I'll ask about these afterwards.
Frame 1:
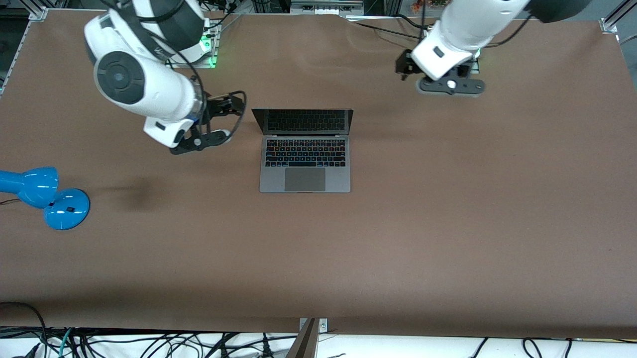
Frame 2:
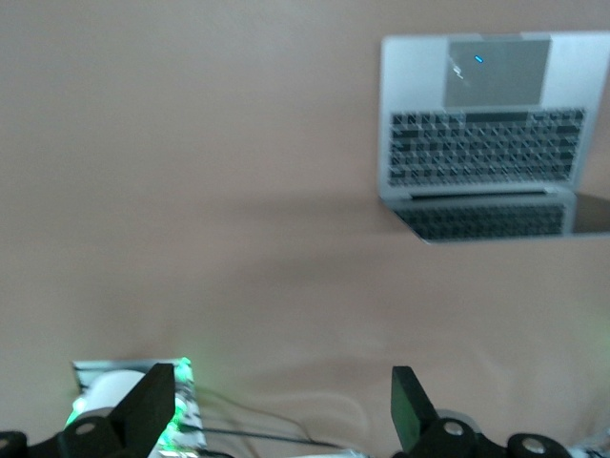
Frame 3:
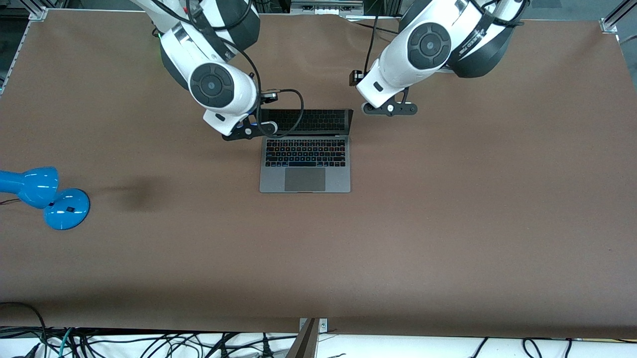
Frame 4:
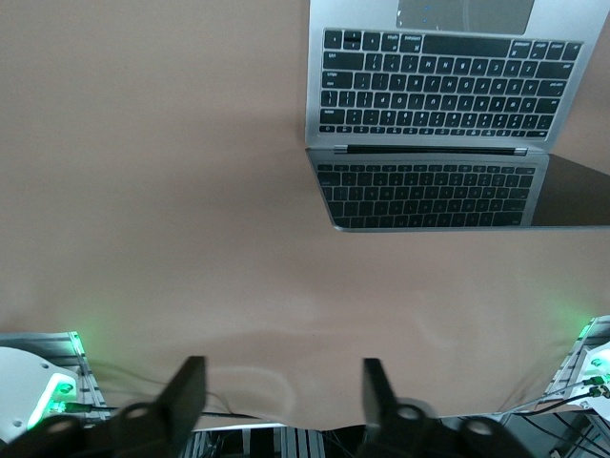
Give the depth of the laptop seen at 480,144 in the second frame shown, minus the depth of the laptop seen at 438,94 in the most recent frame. 0.120 metres.
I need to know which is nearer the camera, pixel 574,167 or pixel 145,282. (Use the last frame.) Pixel 574,167.
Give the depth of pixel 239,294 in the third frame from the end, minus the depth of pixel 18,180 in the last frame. 0.187 metres.
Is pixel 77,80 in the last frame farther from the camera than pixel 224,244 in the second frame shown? No.
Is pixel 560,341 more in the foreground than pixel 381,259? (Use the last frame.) No.
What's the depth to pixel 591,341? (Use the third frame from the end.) Approx. 0.655 metres.
